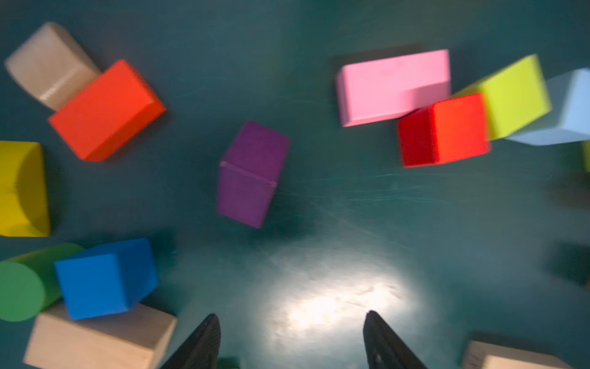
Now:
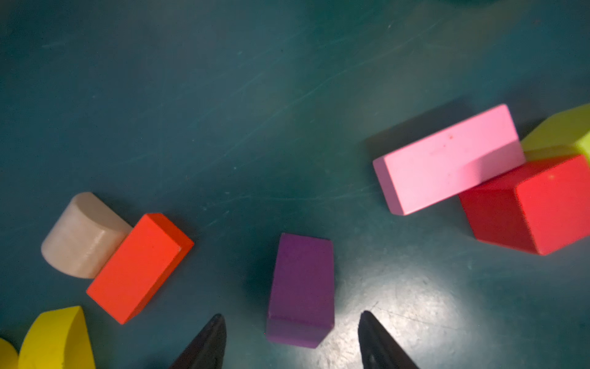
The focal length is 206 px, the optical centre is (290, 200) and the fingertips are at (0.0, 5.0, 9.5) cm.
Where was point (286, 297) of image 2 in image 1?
[241, 156]
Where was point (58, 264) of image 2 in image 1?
[24, 83]
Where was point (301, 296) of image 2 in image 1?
[254, 159]
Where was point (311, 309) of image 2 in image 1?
[262, 168]
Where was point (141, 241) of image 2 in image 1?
[112, 83]
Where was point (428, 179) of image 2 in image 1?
[375, 95]
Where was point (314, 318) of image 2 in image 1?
[262, 175]
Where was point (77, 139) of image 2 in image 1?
out of view
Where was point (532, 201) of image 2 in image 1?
[442, 119]
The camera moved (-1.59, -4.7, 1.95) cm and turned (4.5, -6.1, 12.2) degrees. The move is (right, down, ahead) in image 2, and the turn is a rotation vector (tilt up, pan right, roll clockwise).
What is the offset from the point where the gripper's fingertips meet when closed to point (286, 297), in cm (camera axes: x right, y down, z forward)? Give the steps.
Match in image 1: (241, 156)
Lens distortion: small, but non-square pixels can throw off triangulation
Estimated depth ≈ 9.1 cm
Right of the camera ≈ -0.2 cm
Down from the camera ≈ 4.0 cm
Offset = (right, down, depth) - fingertips = (-0.2, 4.0, 9.1) - (0.0, 5.0, 9.5) = (-0.2, -1.0, -0.4) cm
Between the fingers? maybe
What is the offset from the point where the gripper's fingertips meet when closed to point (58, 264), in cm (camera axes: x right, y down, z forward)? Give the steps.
Match in image 1: (24, 83)
Lens distortion: small, but non-square pixels can throw off triangulation
Estimated depth ≈ 10.0 cm
Right of the camera ≈ -11.3 cm
Down from the camera ≈ 2.9 cm
Offset = (right, down, depth) - fingertips = (-11.3, 2.9, 10.0) - (0.0, 5.0, 9.5) = (-11.3, -2.1, 0.5) cm
Between the fingers? no
